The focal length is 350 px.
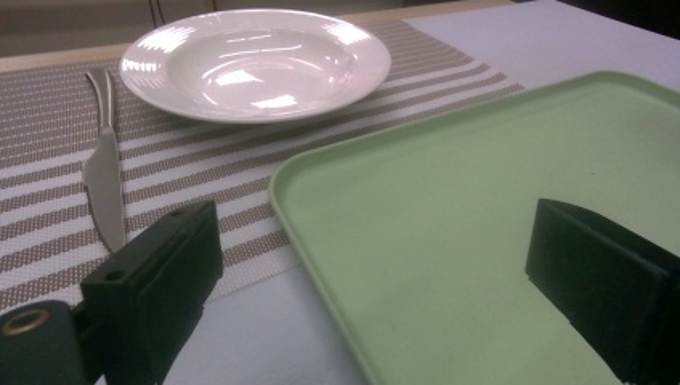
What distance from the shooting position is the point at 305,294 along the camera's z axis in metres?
0.17

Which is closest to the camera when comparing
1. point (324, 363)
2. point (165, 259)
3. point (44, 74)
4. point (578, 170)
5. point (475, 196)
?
point (165, 259)

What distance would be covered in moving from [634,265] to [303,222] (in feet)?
0.50

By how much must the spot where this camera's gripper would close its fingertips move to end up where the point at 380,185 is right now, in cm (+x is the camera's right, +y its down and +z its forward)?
(1.6, -1.2, 10.8)

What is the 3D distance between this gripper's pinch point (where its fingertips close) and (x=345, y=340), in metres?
0.06

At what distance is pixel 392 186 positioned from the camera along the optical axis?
0.22 metres

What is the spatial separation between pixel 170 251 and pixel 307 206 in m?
0.14

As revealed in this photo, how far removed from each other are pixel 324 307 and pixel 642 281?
0.12 meters

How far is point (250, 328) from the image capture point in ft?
0.51

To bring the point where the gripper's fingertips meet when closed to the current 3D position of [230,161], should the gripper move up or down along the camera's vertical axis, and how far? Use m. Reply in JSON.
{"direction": "up", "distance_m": 0.029}

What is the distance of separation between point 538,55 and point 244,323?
16.56 inches

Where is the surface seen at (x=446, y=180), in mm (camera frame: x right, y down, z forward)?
(70, -8, 228)

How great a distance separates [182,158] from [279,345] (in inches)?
5.76

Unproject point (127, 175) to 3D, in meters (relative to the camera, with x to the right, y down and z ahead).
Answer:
(-0.135, -0.011, 0.219)

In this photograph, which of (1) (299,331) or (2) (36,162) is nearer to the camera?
(1) (299,331)

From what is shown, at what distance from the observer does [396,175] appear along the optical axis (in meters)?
0.23

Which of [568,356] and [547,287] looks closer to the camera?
[547,287]

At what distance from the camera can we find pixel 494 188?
0.23 m

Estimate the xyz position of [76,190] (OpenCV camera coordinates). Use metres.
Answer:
(-0.159, -0.002, 0.207)

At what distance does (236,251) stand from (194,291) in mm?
109

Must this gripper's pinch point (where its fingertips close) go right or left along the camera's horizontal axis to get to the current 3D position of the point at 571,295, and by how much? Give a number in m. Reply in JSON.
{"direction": "right", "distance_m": 0.043}

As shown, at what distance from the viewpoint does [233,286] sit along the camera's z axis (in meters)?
0.17

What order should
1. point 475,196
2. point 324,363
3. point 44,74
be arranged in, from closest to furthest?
point 324,363 → point 475,196 → point 44,74

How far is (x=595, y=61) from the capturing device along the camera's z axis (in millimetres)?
393

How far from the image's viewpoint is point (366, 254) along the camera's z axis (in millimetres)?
183

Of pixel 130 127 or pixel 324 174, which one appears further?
pixel 130 127

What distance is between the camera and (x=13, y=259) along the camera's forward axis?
17.1 centimetres
